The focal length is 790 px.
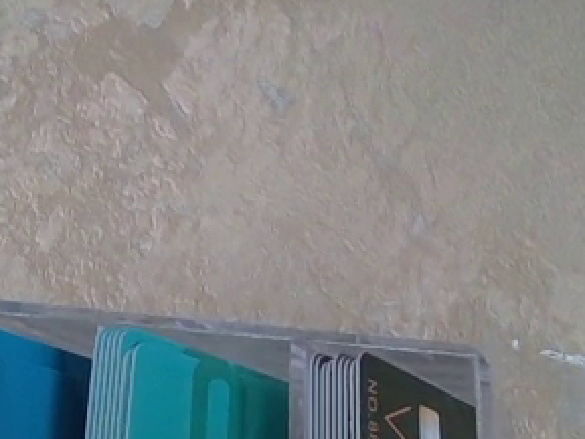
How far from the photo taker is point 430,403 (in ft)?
0.491

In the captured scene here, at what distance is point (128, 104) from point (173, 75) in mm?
15

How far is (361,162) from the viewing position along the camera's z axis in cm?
21.3

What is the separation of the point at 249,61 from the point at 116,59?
0.123 ft

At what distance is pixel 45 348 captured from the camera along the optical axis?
0.130 meters

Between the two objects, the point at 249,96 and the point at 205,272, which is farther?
the point at 249,96

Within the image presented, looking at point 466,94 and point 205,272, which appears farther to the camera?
point 466,94

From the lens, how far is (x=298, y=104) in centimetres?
22.1

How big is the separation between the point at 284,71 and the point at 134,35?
44mm

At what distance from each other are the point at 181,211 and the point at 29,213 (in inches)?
1.58

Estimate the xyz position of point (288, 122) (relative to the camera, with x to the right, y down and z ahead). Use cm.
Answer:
(-0.2, -2.6, 21.8)

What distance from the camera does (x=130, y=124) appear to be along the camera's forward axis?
0.706 ft

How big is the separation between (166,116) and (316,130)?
0.040 meters

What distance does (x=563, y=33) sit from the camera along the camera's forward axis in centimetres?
23.5

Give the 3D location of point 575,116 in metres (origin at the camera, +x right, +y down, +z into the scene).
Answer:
(0.073, -0.026, 0.223)

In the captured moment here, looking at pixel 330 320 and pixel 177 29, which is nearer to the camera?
pixel 330 320

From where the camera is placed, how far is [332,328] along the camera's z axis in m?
0.192

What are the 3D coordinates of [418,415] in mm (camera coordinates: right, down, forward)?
(23, 36, 146)

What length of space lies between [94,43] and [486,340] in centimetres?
13.4

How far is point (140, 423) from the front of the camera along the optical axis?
4.77 inches

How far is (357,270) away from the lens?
20.0cm
